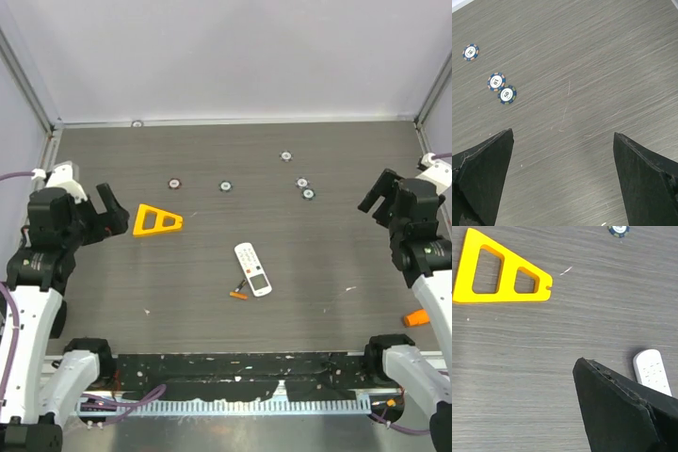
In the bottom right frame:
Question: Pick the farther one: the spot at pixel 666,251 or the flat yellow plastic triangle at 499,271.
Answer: My answer is the spot at pixel 666,251.

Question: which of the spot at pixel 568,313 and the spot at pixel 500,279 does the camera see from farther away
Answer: It would be the spot at pixel 568,313.

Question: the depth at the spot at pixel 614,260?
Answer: Roughly 46.7 cm from the viewpoint.

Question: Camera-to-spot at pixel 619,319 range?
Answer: About 46.4 cm from the camera.

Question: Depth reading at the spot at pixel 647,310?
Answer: The camera is 49.2 cm from the spot at pixel 647,310.

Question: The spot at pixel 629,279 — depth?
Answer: Roughly 47.9 cm from the viewpoint.

